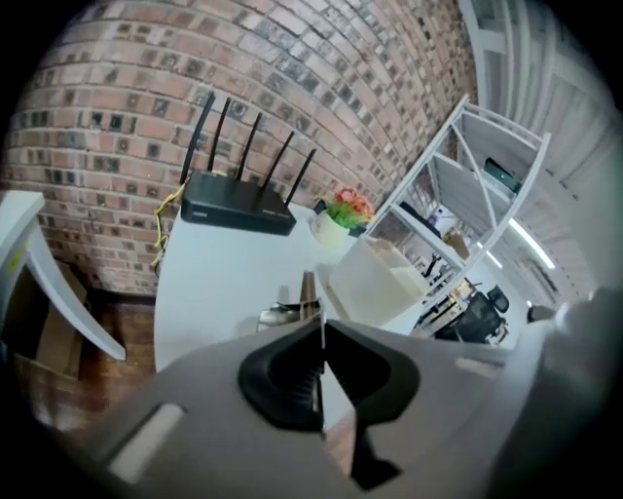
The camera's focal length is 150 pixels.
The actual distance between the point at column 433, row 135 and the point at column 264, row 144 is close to 97.2 cm.
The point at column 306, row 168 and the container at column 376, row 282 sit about 34.1 cm from each other.
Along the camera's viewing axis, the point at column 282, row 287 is 23.5 cm out.
